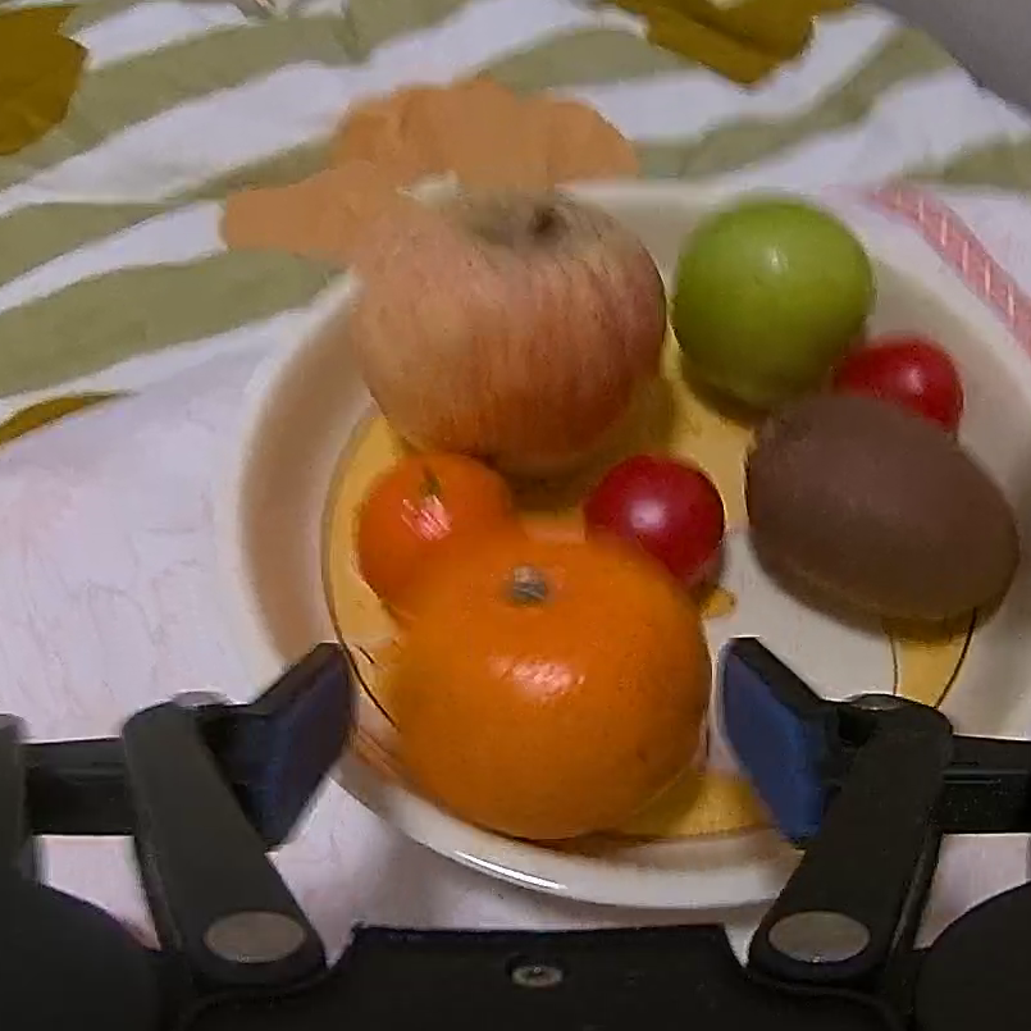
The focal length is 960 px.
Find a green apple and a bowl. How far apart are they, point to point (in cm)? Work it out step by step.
Green apple: at (771, 300), depth ≈ 22.6 cm
Bowl: at (315, 438), depth ≈ 23.3 cm
Gap in the image plane ≈ 11.7 cm
Depth gap = 23.3 − 22.6 = 0.7 cm
Total distance = √(gap in the image plane² + depth gap²) = √(11.7² + 0.7²) = 11.7 cm
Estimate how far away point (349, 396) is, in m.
0.244
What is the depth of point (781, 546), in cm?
20.6
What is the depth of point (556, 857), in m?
0.153
